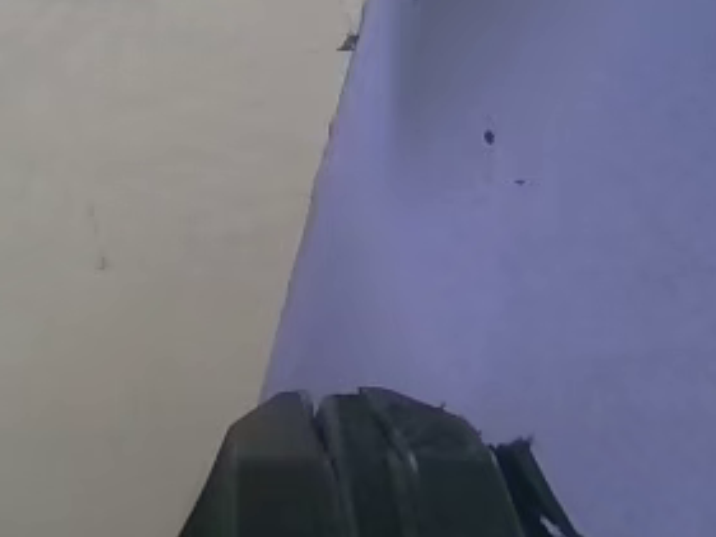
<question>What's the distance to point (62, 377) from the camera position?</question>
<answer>Estimated at 10.5 cm.</answer>
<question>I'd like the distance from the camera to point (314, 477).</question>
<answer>Point (314, 477) sits about 6.9 cm away.</answer>
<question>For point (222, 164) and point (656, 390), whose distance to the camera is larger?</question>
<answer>Probably point (222, 164).</answer>
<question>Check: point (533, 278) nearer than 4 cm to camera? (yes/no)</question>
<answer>No.</answer>
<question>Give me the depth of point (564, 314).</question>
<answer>Its depth is about 10.6 cm.</answer>
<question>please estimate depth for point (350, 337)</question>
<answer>The camera is 10.6 cm from point (350, 337).</answer>
